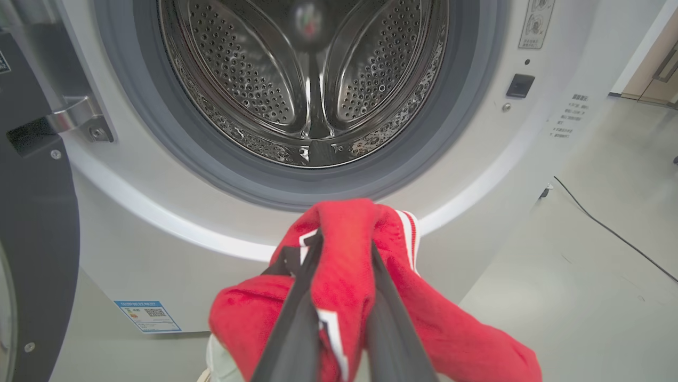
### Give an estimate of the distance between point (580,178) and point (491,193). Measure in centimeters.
108.7 cm

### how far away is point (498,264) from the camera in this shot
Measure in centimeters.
62.7 cm

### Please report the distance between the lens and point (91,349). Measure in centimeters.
39.4 cm

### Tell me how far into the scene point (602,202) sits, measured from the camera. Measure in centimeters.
90.1 cm

